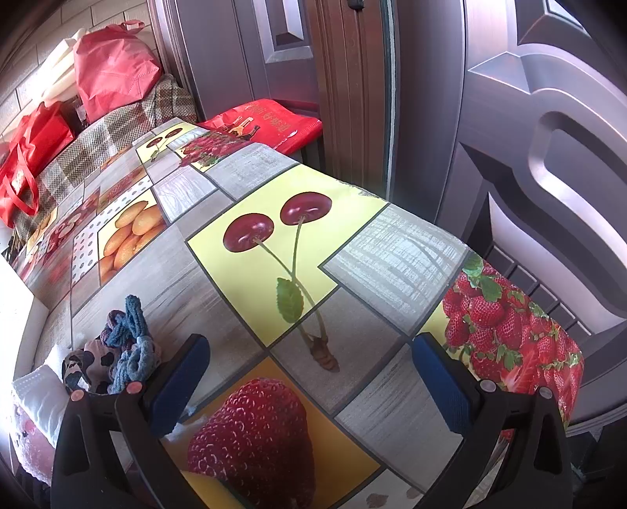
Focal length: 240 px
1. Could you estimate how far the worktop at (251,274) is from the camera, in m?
0.149
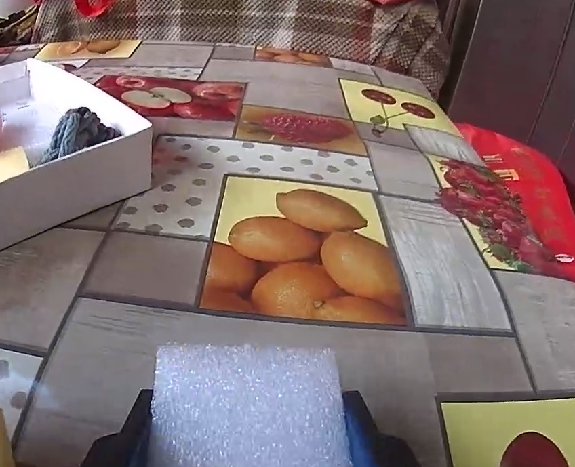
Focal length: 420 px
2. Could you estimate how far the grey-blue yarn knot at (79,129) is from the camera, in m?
0.219
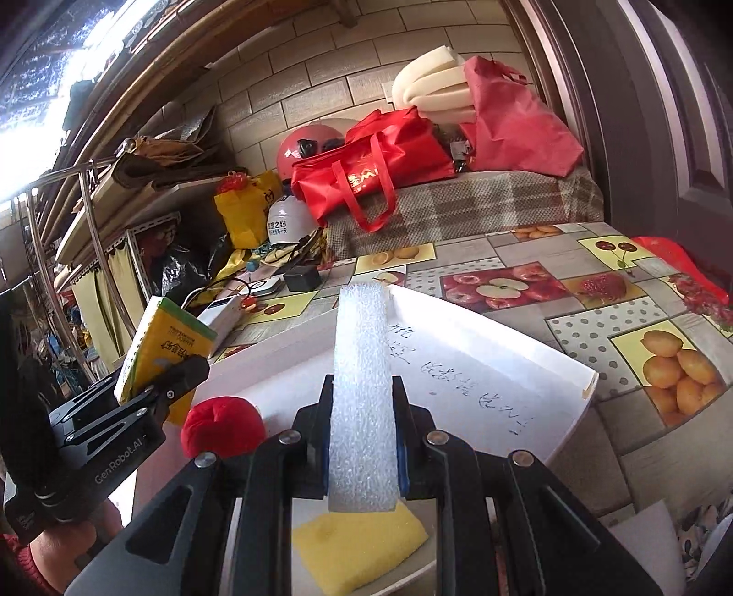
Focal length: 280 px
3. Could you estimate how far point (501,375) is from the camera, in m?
0.204
